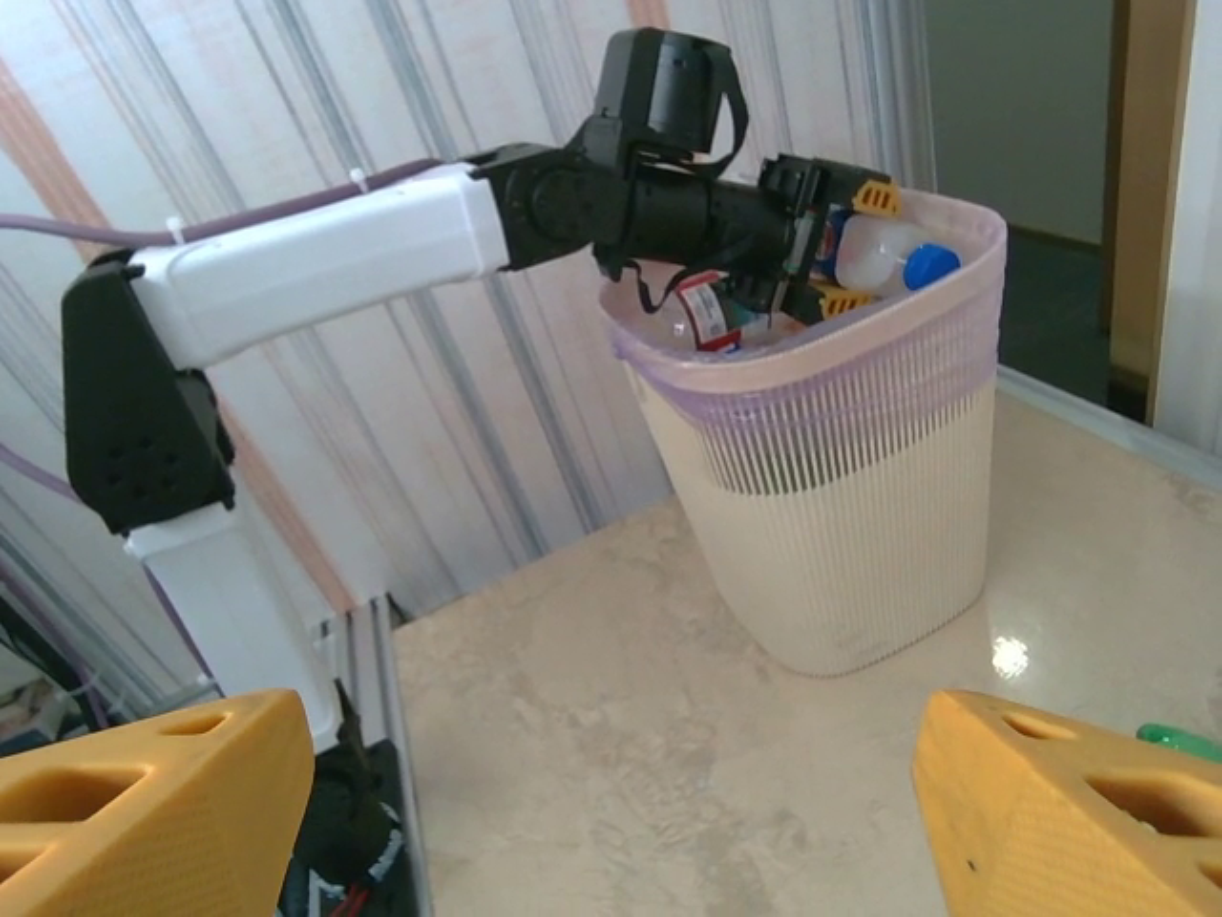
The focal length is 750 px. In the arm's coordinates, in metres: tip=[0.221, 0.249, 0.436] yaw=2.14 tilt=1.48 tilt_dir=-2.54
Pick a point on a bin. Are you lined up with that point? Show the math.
Bin: at (829, 449)
Spot straight below the gripper: below the image
Offset right in the image ≈ 0.080 m
Offset up in the image ≈ 0.330 m
Image right, in the arm's axes = (cos(yaw), sin(yaw)) = (cos(2.14), sin(2.14)) = (-0.539, 0.842)
Image up, in the arm's axes = (-sin(yaw), cos(yaw)) = (-0.842, -0.539)
Move = offset right × image right + offset up × image up = 0.080 × (-0.539, 0.842) + 0.330 × (-0.842, -0.539) = (-0.321, -0.111) m
New position = tip + move = (0.221, 0.249) + (-0.321, -0.111) = (-0.100, 0.138) m
Distance to move = √((-0.321)² + (-0.111)²) = 0.340 m
Lined up (within 0.02 m)? 0.340 ≥ 0.02, so no
